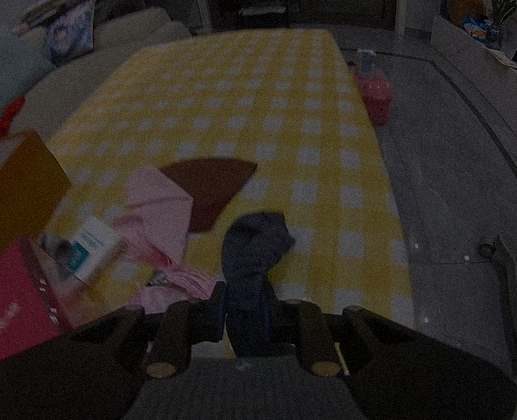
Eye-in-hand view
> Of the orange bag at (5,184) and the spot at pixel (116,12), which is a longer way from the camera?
the spot at pixel (116,12)
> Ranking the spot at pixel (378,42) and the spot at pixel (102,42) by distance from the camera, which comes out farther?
the spot at pixel (378,42)
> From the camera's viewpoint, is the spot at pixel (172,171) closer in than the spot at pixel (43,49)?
yes
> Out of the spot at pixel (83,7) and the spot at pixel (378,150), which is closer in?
the spot at pixel (378,150)
